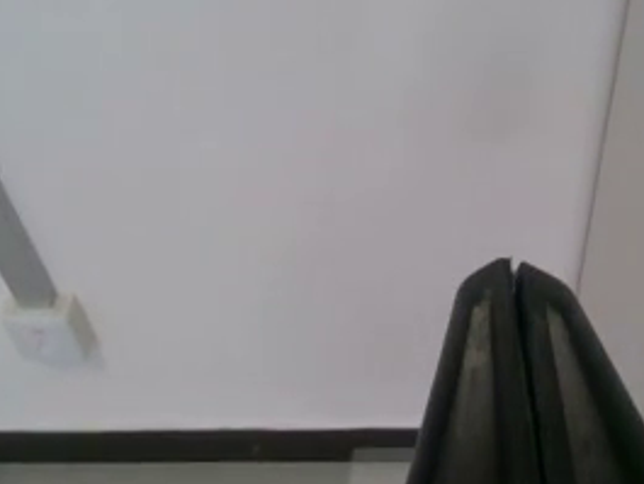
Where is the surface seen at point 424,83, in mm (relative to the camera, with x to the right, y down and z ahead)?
(97, -147, 757)

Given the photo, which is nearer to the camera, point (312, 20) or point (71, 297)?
point (312, 20)

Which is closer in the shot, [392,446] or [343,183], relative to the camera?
[343,183]

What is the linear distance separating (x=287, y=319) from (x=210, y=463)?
13.90 inches

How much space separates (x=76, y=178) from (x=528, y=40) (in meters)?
0.479

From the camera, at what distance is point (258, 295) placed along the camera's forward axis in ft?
3.194

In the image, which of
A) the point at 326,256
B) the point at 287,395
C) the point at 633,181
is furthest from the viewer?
the point at 287,395

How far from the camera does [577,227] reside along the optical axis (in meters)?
0.852

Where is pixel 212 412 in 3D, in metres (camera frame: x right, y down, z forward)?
(-0.152, 0.241, 1.145)

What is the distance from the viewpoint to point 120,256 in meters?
0.951

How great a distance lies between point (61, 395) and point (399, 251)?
1.784 ft

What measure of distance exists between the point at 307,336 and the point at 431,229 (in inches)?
9.32

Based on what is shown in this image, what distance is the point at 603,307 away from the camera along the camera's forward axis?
2.430ft

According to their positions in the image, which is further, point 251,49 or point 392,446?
point 392,446

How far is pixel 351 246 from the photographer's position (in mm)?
905

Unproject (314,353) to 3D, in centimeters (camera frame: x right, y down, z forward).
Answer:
(-0.8, 14.5, 103.6)

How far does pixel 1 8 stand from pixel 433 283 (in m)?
0.501

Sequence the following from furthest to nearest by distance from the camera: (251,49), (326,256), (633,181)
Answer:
(326,256), (251,49), (633,181)

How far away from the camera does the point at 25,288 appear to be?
3.206 ft

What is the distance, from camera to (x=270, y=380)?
1.085 metres

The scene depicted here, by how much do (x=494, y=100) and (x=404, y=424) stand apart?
1.714ft

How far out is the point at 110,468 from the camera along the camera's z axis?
4.072ft

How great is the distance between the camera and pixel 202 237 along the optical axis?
3.010 ft
